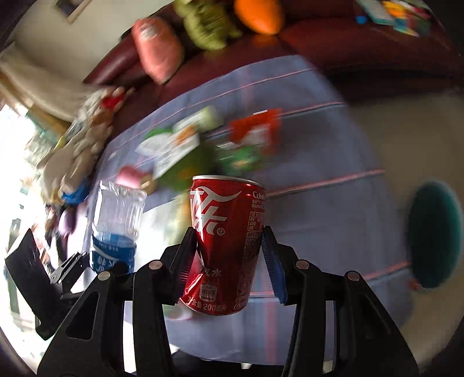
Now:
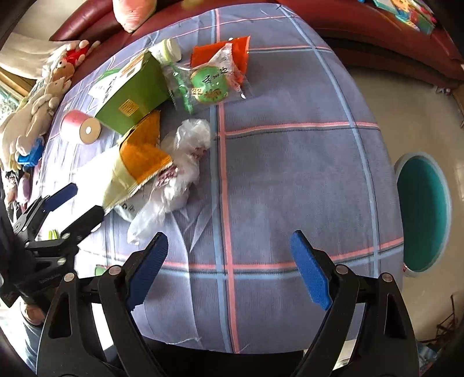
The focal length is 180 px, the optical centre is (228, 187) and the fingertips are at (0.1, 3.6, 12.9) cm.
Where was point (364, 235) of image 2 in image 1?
[372, 263]
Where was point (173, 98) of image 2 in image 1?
[221, 165]
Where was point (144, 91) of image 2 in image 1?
[197, 162]
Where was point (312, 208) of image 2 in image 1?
[331, 247]
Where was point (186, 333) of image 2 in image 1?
[229, 347]
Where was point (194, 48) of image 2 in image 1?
[234, 121]
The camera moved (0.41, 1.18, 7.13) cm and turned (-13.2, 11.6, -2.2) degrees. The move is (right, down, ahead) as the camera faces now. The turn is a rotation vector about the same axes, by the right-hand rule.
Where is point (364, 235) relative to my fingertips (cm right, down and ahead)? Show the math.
In image 1: (372, 263)
Lens distortion: too large to triangulate
Depth by eye ≈ 14.3 cm
Right of the camera ≈ 14.1 cm
Down from the camera ≈ 5.0 cm
Offset = (right, down, depth) - fingertips = (14.1, 5.0, 14.3) - (0.1, 3.6, 12.9) = (14.0, 1.4, 1.4) cm
Between the fingers? no
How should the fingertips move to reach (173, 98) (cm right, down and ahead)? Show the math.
In image 1: (221, 165)
Lens distortion: too large to triangulate
Depth by eye ≈ 19.9 cm
Right of the camera ≈ -7.0 cm
Down from the camera ≈ -11.3 cm
Offset = (right, down, depth) - fingertips = (-7.0, -11.3, 19.9) - (0.1, 3.6, 12.9) = (-7.1, -14.9, 7.0) cm
Between the fingers? no
